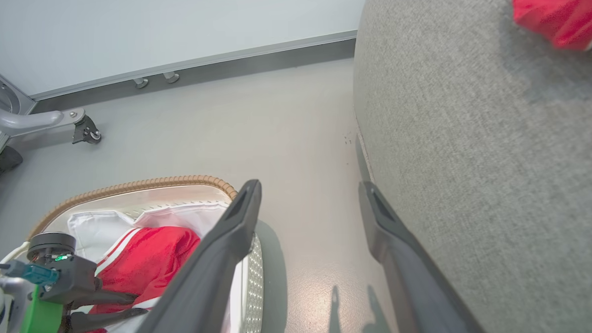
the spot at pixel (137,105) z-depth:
646 mm.
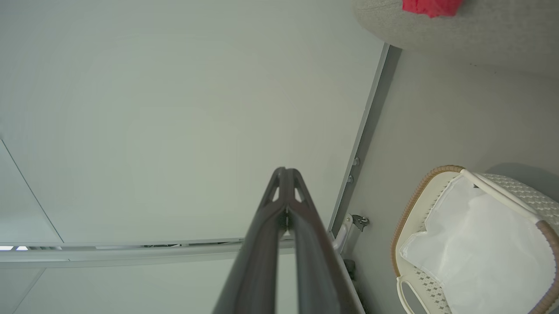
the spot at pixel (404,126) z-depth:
651 mm.
